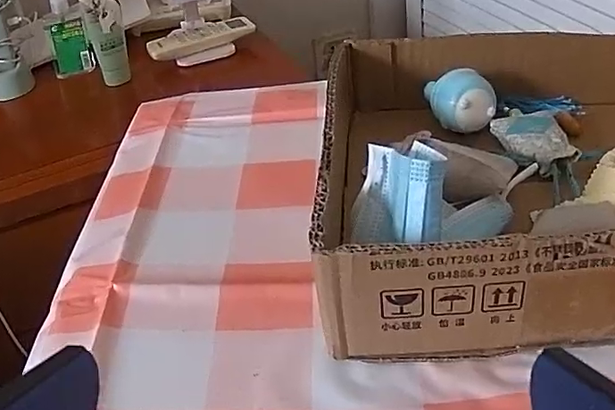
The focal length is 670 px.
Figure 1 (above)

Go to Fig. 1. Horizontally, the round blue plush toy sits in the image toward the right.
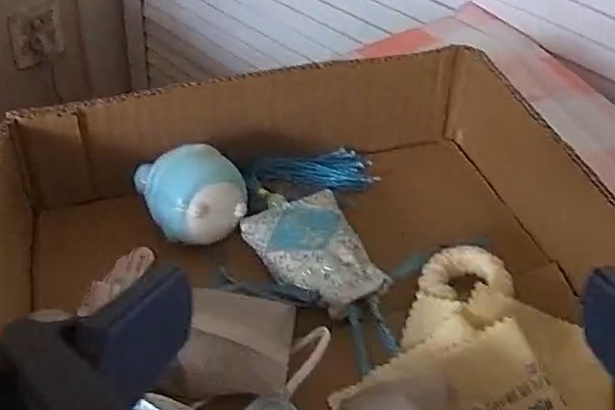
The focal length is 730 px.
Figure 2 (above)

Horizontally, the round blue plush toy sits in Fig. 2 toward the left.
